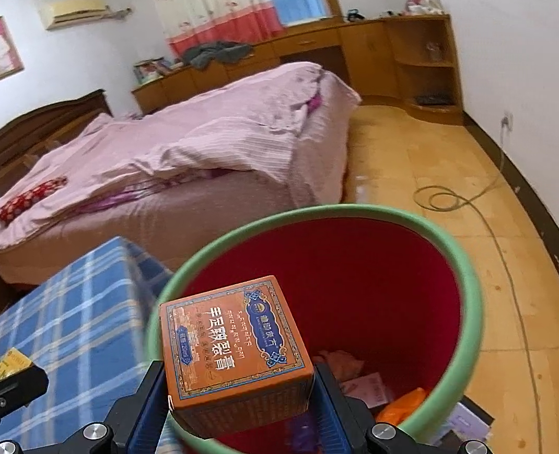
camera depth of the spot at pixel (255, 362) (metres)	0.095
camera depth of the bin at (354, 288) (metres)	0.341
camera depth of the spot at pixel (417, 63) (metres)	1.979
camera depth of the orange box at (231, 351) (metres)	0.098
